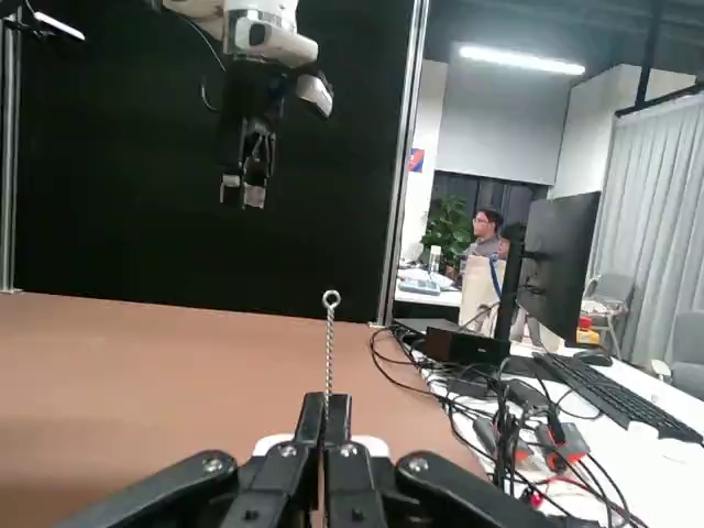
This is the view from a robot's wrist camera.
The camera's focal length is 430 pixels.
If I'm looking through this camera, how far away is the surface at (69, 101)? 1.221 m
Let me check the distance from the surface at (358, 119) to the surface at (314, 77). 0.829 m
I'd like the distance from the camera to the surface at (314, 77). 0.480 m
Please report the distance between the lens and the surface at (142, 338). 0.989 m
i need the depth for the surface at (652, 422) 0.805 m
